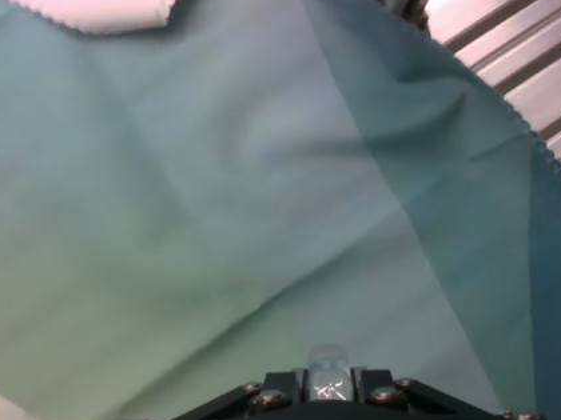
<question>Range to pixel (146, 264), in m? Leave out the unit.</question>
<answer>0.372</answer>
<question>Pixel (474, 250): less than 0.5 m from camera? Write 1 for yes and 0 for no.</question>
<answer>1</answer>
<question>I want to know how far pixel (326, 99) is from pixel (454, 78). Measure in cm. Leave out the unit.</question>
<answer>7.9</answer>
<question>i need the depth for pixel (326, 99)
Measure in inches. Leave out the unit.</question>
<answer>14.7</answer>
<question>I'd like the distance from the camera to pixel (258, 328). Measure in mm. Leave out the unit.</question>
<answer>366</answer>
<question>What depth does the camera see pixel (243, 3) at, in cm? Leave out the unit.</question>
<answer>38.2</answer>
